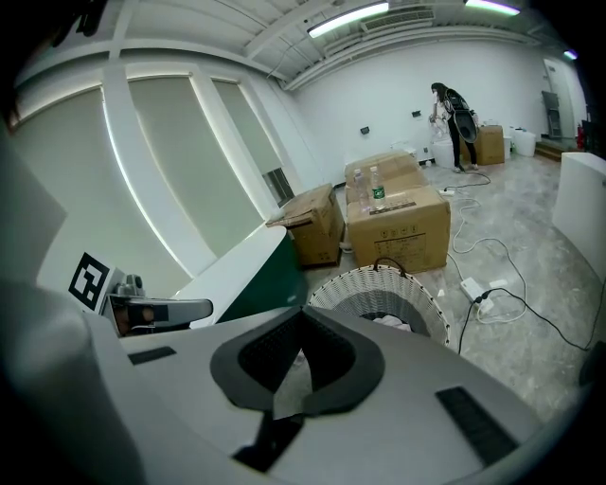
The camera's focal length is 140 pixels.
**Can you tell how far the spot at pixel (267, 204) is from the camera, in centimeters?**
Around 154.0 cm.

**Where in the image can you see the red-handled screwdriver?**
I can't tell, because I don't see any red-handled screwdriver.

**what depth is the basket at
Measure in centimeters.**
Around 51.2 cm.

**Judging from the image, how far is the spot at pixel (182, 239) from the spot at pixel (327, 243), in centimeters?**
Around 103.2 cm.

